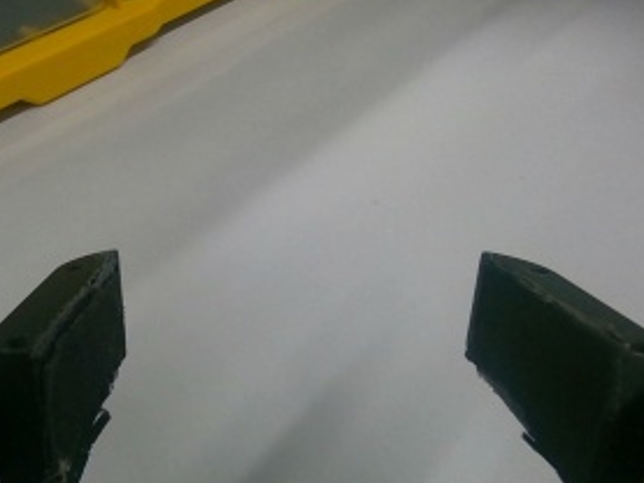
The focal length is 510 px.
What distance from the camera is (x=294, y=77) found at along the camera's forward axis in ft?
0.901

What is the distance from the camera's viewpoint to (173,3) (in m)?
0.272

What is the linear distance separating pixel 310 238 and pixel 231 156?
2.28 inches

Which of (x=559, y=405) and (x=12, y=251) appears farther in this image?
(x=12, y=251)

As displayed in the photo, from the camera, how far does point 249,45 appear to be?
0.943 ft

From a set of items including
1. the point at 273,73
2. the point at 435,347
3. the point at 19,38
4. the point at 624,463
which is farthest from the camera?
the point at 273,73

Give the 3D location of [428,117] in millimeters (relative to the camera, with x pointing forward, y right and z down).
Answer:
(268, 53, -63)

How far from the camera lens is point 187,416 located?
16.1 centimetres

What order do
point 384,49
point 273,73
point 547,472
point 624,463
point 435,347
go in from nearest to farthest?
point 624,463, point 547,472, point 435,347, point 273,73, point 384,49

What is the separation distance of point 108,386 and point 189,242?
121 mm

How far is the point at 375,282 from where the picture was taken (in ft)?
0.666

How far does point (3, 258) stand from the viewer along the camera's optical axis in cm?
18.4

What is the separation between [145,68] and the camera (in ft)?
0.868

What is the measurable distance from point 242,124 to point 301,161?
3.7cm

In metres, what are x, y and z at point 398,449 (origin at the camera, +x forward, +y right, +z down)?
(0.166, 0.024, 0.067)

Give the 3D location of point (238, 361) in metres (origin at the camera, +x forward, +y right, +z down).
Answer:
(0.175, -0.030, 0.042)

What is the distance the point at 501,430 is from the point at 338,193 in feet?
0.369

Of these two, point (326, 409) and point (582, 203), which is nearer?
point (326, 409)

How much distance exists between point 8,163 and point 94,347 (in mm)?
179

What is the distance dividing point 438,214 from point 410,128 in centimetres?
5.5

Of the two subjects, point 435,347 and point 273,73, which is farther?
point 273,73

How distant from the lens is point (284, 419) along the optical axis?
0.165 meters

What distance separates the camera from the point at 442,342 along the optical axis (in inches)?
7.54
